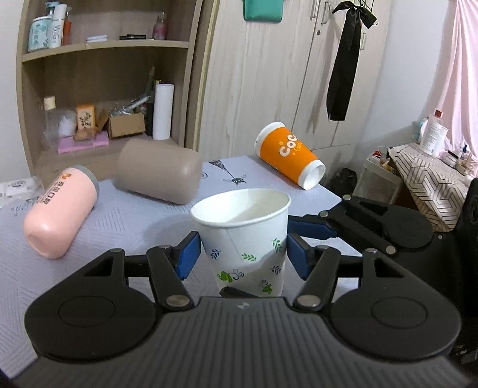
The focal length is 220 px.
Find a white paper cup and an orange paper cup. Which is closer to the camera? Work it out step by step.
White paper cup: pixel (241, 225), depth: about 11.9 cm
Orange paper cup: pixel (277, 147), depth: about 41.6 cm
Depths: 11.9 < 41.6
Answer: white paper cup
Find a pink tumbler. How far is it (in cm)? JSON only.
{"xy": [52, 224], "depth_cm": 15.8}
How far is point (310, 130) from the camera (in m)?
0.906
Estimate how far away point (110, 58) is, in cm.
59.5
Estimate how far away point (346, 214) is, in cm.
16.7
